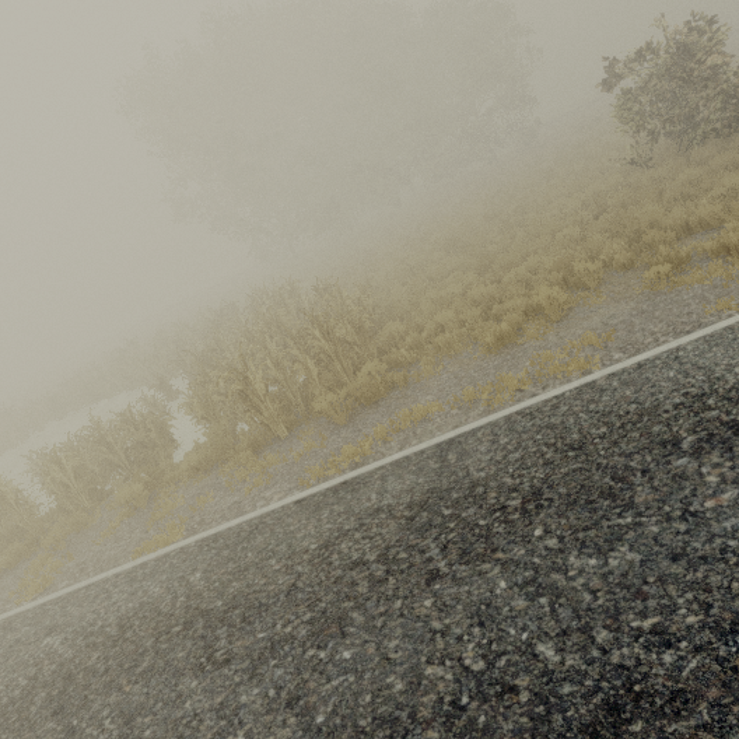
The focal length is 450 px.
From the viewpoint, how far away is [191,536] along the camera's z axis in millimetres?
6839

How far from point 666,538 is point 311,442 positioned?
17.7ft

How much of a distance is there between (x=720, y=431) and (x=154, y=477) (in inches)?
372

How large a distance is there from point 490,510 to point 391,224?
2689cm

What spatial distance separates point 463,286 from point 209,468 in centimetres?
724

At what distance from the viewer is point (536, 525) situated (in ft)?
13.3

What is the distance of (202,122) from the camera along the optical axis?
29.8m

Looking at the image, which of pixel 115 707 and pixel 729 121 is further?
pixel 729 121

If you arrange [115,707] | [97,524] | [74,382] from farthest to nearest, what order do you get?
[74,382]
[97,524]
[115,707]

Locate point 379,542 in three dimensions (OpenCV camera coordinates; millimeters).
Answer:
(107, 1803, 4797)

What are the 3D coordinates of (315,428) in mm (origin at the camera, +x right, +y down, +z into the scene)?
(-1016, 1098, 8466)

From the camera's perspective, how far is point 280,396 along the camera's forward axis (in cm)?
942

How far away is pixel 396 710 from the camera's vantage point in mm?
3254

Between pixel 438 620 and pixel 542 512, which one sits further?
pixel 542 512

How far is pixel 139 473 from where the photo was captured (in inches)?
365

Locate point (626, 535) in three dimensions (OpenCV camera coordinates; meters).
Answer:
(2.02, 1.29, 3.59)

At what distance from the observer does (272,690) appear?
3.84 meters

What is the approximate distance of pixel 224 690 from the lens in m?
4.05

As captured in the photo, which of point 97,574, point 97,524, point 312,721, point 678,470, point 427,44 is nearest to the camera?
point 312,721

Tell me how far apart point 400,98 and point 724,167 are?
87.8ft

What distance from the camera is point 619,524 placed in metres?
3.71

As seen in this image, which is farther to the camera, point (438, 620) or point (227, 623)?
point (227, 623)

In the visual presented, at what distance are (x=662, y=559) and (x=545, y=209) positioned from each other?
1356 cm
